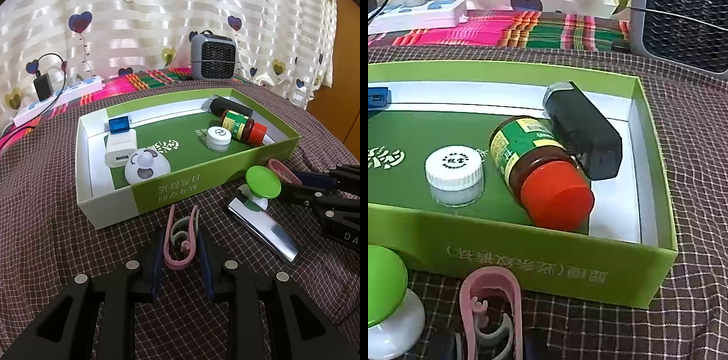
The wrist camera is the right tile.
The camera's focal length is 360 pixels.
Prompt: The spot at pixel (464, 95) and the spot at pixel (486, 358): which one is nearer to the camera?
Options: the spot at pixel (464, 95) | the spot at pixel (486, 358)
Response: the spot at pixel (486, 358)

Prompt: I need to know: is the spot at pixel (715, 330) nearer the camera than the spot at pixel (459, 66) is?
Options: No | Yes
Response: Yes

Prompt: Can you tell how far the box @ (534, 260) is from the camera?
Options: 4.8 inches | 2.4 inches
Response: 4.8 inches

